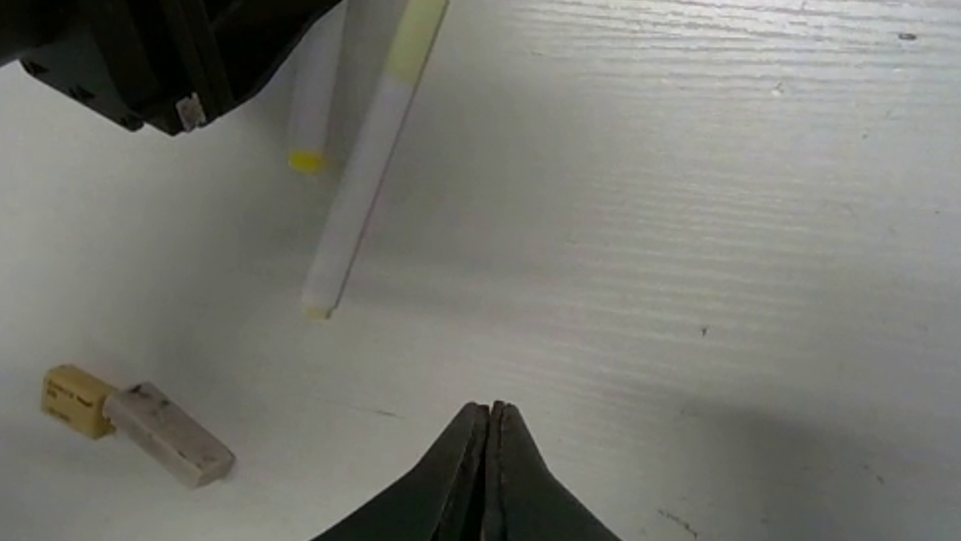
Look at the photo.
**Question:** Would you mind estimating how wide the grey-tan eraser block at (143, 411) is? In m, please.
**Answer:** Just about 0.022 m.

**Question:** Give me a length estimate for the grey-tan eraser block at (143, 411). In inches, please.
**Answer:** Around 2.2 in long.

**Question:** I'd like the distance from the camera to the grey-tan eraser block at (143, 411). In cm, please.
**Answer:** It's 32.1 cm away.

